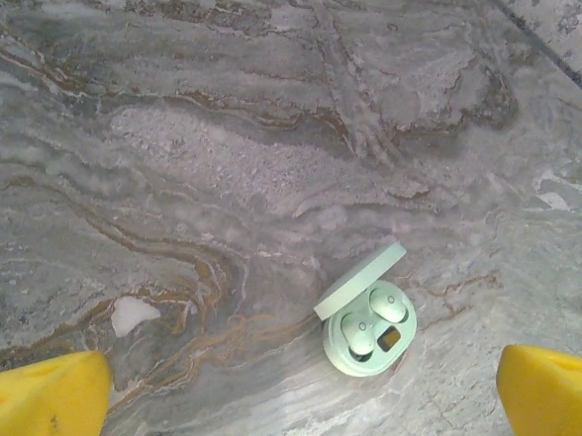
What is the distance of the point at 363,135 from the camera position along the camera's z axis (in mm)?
306

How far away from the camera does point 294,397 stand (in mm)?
193

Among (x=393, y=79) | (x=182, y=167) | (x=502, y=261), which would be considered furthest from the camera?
(x=393, y=79)

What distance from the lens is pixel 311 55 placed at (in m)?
0.335

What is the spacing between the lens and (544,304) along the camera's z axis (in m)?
0.282

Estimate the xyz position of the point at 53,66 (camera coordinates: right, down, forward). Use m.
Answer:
(-0.147, -0.094, 0.243)

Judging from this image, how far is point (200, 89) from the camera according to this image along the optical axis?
0.273 m

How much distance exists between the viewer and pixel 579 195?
14.52 inches

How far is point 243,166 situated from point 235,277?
7.7 cm

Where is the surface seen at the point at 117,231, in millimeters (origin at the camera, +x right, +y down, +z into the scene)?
(-91, 7, 205)

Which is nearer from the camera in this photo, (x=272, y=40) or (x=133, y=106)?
(x=133, y=106)

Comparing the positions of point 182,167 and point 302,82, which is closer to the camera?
point 182,167

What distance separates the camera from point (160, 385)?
6.94 inches

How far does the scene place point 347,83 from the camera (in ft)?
1.091

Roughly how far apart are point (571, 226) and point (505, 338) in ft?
0.510

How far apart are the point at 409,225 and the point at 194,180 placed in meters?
0.151

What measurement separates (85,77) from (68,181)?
0.260ft

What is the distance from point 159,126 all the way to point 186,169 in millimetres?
36

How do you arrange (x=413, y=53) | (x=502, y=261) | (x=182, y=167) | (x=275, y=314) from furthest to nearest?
(x=413, y=53) → (x=502, y=261) → (x=182, y=167) → (x=275, y=314)

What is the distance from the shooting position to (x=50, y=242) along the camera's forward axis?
0.191m

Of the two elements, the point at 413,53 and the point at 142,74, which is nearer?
the point at 142,74

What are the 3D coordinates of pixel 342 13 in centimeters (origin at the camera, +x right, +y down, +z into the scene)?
(5.2, -20.3, 38.6)

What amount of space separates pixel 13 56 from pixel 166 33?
101 millimetres
